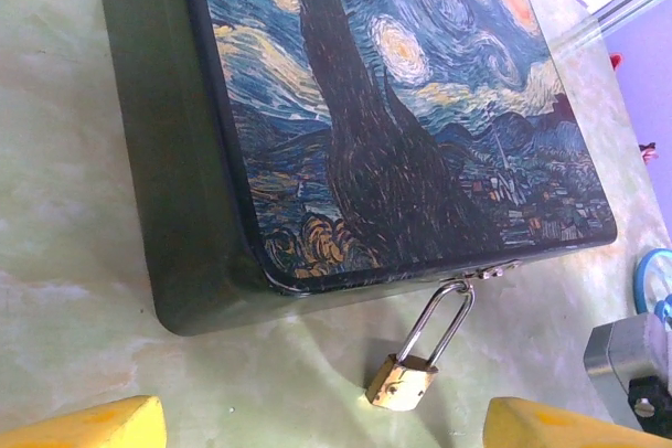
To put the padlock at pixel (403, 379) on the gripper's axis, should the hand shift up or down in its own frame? down
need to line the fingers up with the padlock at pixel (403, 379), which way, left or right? right
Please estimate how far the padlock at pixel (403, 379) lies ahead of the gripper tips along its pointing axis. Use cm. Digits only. 8.5
